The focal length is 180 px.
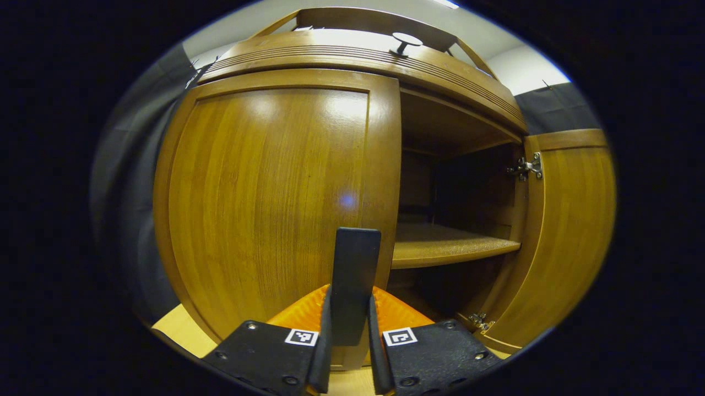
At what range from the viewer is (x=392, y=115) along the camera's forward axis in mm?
145

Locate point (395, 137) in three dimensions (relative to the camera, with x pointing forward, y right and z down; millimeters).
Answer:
(147, 40, -65)

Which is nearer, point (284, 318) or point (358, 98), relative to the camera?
point (284, 318)

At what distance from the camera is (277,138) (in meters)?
0.137

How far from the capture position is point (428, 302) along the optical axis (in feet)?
1.382

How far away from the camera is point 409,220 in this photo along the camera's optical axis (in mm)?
498

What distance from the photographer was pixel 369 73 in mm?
138

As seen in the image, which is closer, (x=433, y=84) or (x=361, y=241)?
(x=361, y=241)

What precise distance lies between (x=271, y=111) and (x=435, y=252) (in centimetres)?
25.5

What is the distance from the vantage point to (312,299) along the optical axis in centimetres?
10.3

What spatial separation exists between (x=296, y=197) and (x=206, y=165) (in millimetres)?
107

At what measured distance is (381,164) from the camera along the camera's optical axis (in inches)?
5.81

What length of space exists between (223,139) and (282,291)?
0.179 meters

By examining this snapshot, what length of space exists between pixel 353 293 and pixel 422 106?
0.244m

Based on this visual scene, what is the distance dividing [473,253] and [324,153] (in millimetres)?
224

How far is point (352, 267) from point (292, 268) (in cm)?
6.3

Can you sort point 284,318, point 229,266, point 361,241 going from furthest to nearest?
point 229,266 > point 361,241 > point 284,318

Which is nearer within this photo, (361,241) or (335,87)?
(361,241)

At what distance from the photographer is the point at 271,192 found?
0.139 metres

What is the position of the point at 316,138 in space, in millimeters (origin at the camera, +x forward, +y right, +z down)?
(141, -30, -61)

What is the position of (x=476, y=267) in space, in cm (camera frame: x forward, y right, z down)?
(29.1, 27.5, 16.7)

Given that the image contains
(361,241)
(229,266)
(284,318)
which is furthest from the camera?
(229,266)

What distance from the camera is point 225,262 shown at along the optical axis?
135mm
